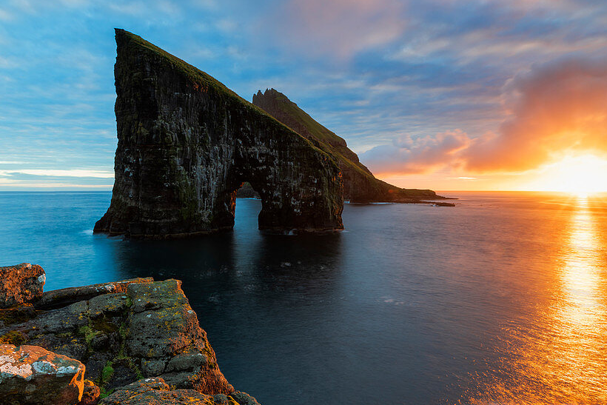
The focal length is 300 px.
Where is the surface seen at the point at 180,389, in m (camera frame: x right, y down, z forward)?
(-3.23, 4.78, 7.75)

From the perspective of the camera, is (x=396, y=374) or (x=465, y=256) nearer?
(x=396, y=374)

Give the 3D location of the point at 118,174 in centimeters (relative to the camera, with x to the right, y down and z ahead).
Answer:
(-3782, -581, 5722)

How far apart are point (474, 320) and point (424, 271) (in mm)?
16124

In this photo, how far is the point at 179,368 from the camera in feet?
29.8

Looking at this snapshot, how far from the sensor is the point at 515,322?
27780 millimetres

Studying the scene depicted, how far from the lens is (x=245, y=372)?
18120mm

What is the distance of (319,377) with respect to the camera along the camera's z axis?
18163 mm

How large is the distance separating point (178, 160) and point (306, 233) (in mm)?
31281

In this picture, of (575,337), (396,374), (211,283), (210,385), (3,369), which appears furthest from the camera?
(211,283)

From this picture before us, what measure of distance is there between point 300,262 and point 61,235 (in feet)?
169

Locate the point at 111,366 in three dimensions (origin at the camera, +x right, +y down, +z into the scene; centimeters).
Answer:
(-589, 494, 889)

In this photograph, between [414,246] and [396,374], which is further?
[414,246]

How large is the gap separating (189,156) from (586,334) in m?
55.9

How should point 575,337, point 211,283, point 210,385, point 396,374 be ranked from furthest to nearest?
1. point 211,283
2. point 575,337
3. point 396,374
4. point 210,385

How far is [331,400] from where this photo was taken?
16378mm

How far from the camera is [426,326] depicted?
2584 centimetres

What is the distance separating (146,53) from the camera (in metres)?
49.5

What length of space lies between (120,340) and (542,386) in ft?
71.9

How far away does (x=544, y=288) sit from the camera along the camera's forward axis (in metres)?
38.3

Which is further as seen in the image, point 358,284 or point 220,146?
point 220,146

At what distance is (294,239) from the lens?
61.9m

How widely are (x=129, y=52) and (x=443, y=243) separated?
7097 cm
